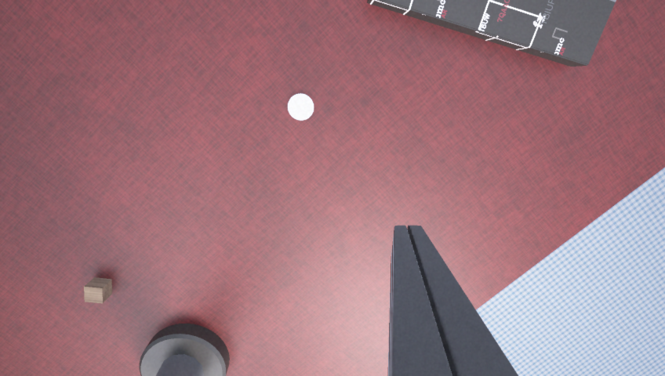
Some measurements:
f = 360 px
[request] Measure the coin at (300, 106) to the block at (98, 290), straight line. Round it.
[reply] 27 centimetres
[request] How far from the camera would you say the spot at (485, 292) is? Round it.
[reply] 39 centimetres
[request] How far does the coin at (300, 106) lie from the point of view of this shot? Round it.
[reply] 33 centimetres
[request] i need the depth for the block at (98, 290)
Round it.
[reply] 35 centimetres
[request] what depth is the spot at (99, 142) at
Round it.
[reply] 33 centimetres
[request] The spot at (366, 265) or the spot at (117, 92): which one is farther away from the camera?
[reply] the spot at (366, 265)
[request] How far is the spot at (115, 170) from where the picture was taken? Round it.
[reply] 34 centimetres
